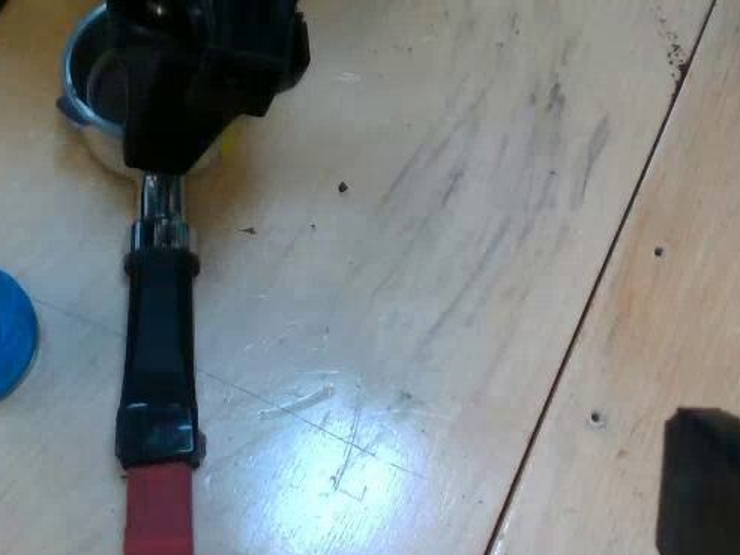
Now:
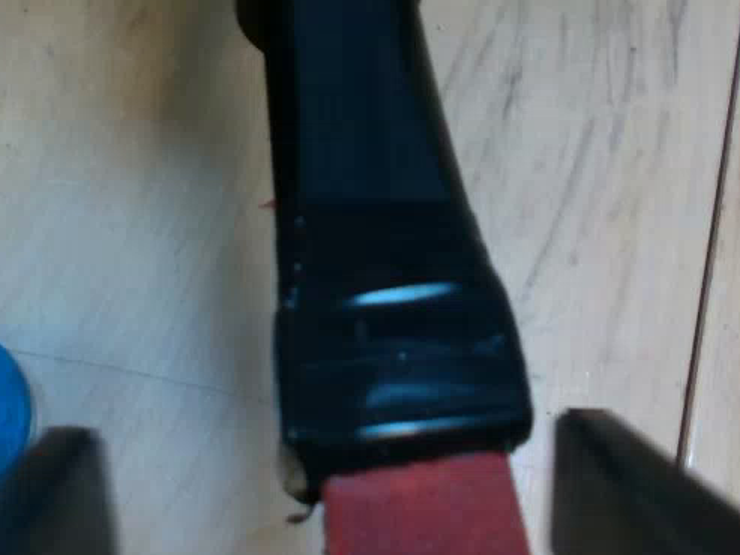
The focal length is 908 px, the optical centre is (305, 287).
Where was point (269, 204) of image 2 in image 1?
[249, 230]
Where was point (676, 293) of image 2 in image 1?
[541, 362]
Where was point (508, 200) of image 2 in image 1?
[430, 266]
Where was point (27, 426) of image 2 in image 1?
[31, 353]
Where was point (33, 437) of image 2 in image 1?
[34, 362]
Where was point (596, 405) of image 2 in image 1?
[460, 433]
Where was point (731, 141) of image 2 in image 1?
[611, 258]
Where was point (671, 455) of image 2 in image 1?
[509, 480]
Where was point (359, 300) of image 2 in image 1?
moved
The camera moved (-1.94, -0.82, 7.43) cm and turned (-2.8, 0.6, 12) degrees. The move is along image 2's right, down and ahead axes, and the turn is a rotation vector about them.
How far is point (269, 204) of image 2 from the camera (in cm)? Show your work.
In image 1: (249, 230)
Lens distortion: small
Corrected for the turn = (249, 230) rotated by (2.8, -0.6, -12) degrees = (224, 200)
Parallax in x = 224 - 269 = -45 px
Pixels from centre = 224 - 305 = -81 px
Depth = (focal length * move right - pixels from centre * move ahead) / parallax = (908 * (-1.94) - (-81) * 7.43) / (-45) = (-1761.52 - (-601.83)) / (-45) = -1159.69 / (-45) = 25.8 cm
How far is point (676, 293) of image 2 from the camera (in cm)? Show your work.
In image 1: (541, 362)
Lens distortion: small
Corrected for the turn = (541, 362) rotated by (2.8, -0.6, -12) degrees = (536, 268)
Parallax in x = 536 - 676 = -140 px
Pixels from centre = 536 - 305 = 231 px
Depth = (focal length * move right - pixels from centre * move ahead) / parallax = (908 * (-1.94) - 231 * 7.43) / (-140) = (-1761.52 - 1716.33) / (-140) = -3477.85 / (-140) = 24.8 cm
